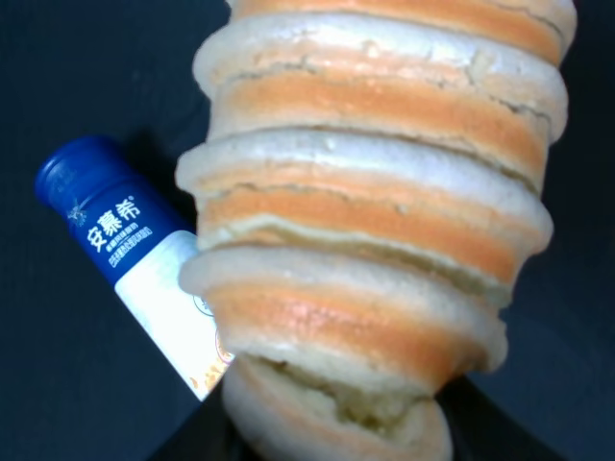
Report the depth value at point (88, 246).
Approximately 0.264 meters.

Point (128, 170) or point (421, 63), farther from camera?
The more distant is point (128, 170).

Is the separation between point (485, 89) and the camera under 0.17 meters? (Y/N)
Y

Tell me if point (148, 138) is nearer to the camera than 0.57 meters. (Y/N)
Y

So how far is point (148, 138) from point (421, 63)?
I'd say 0.243 meters.

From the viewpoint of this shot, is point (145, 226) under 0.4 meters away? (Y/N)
Y

